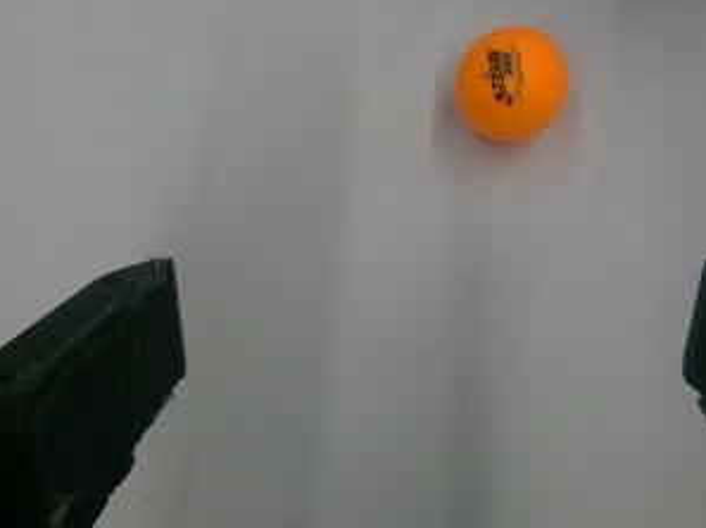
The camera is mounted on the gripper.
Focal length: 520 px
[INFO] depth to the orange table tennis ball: 7 inches
